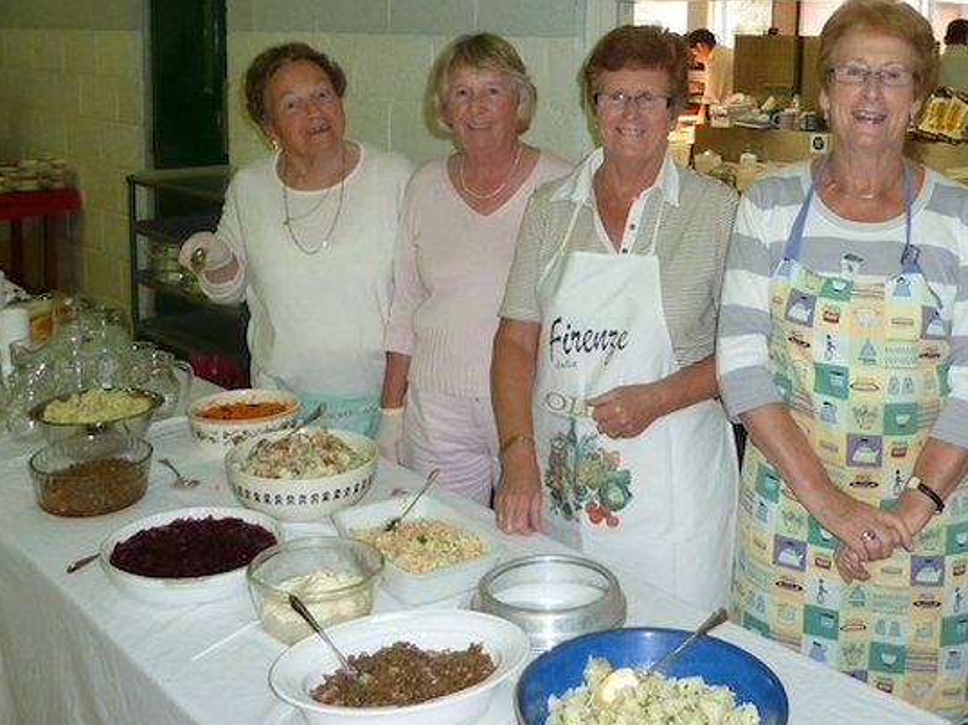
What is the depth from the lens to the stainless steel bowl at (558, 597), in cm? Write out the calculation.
Opposite edges: (476, 609), (606, 567)
Physical size parallel to the image plane: about 19.3 cm
Apparent size = sqrt((606 - 476)^2 + (609 - 567)^2) = 137 px
Focal length: about 1200 px
Depth = focal length * physical size / apparent size = 1200 * 19.3 / 137 = 169.1 cm
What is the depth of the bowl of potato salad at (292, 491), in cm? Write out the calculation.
Opposite edges: (226, 479), (379, 457)
Physical size parallel to the image plane: about 26.7 cm
Apparent size = sqrt((379 - 226)^2 + (479 - 457)^2) = 155 px
Depth = focal length * physical size / apparent size = 1200 * 26.7 / 155 = 206.7 cm
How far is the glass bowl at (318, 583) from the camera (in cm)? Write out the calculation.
Opposite edges: (247, 569), (383, 569)
Physical size parallel to the image plane: about 19.1 cm
Apparent size = 383 - 247 = 136 px
Depth = focal length * physical size / apparent size = 1200 * 19.1 / 136 = 168.5 cm
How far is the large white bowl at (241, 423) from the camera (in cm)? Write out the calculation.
Opposite edges: (194, 438), (293, 395)
Physical size parallel to the image plane: about 21.7 cm
Apparent size = sqrt((293 - 194)^2 + (438 - 395)^2) = 108 px
Depth = focal length * physical size / apparent size = 1200 * 21.7 / 108 = 241.1 cm
